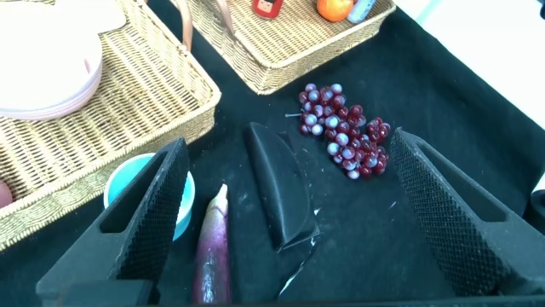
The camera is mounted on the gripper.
Find the distance between pixel x=354, y=208 and the camera. I need it in millimetres.
411 millimetres
Which object has the greater depth, pixel x=138, y=235 or the black case seen at x=281, y=192?
the black case seen at x=281, y=192
From the camera's point of view, is pixel x=438, y=72 more than 1000 millimetres away? (yes/no)
no
I want to know how far the black case seen at x=281, y=192 is from pixel x=138, y=235. I need it in millimetres.
284 millimetres
Can you measure pixel x=129, y=264 to pixel x=354, y=208 in millimetres?
382 millimetres
In this picture, how far from the camera is pixel x=115, y=59 in millimetres?
412 millimetres
